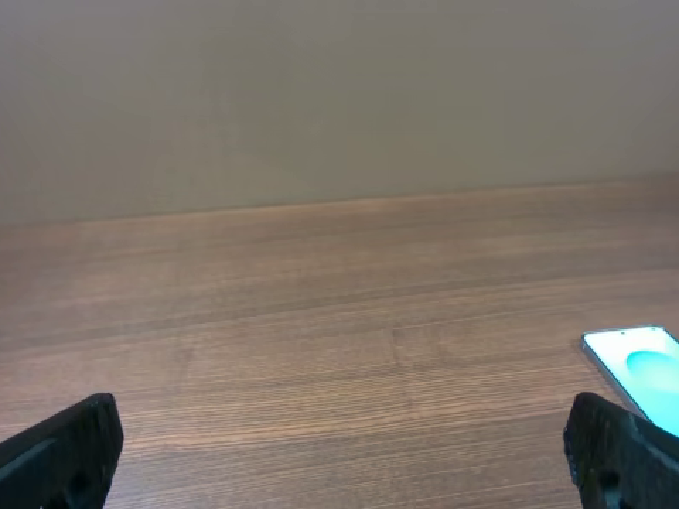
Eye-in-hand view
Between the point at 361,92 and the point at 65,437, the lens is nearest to the point at 65,437.
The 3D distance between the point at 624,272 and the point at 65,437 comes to 49.1 centimeters.
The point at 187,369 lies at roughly 35.6 centimeters from the camera.
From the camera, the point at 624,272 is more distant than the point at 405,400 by 12.5 centimeters.
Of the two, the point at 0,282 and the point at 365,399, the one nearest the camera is the point at 365,399.
